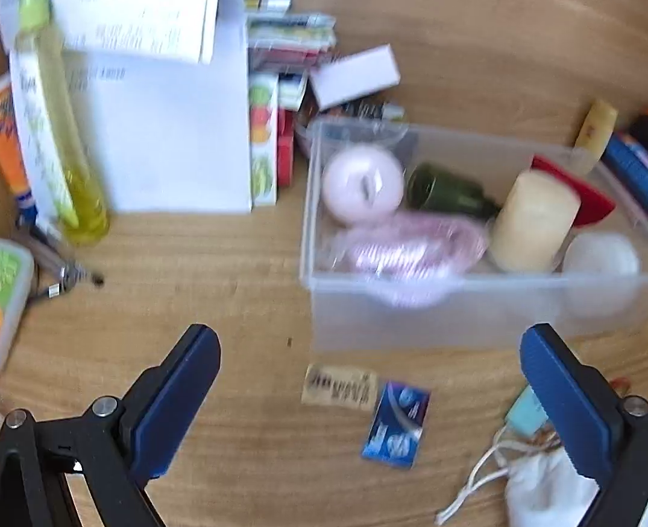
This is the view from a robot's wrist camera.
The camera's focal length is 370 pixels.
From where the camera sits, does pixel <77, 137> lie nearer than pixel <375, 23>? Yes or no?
yes

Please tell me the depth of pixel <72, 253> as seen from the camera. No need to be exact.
about 0.25 metres

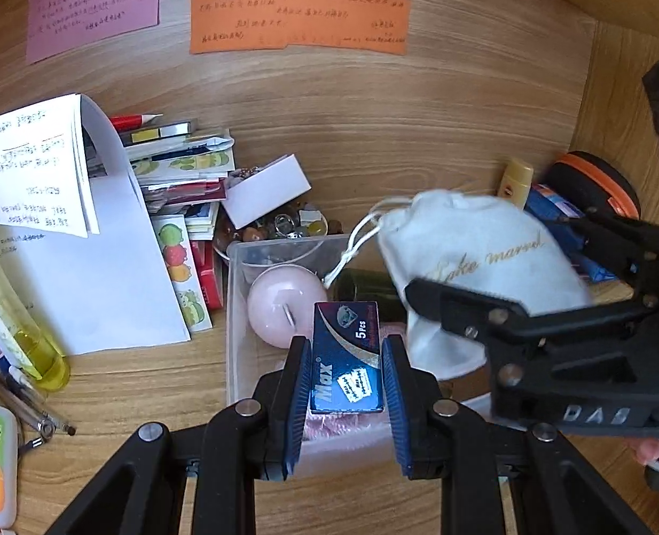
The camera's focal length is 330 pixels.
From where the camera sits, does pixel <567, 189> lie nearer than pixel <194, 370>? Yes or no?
no

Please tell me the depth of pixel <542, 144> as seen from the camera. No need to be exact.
about 0.39 metres

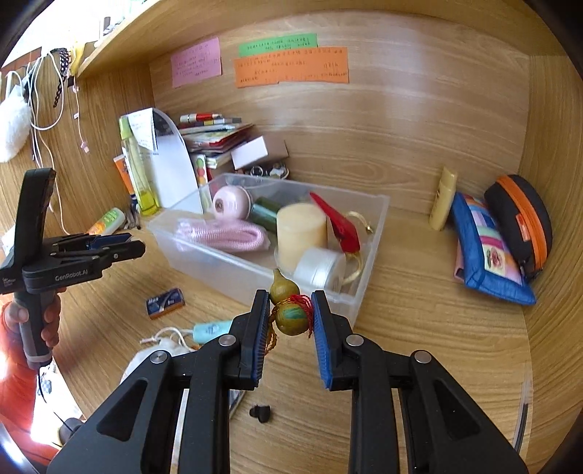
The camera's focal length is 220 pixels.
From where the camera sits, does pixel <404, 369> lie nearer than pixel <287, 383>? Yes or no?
yes

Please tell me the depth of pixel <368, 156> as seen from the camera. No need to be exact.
about 0.34 metres

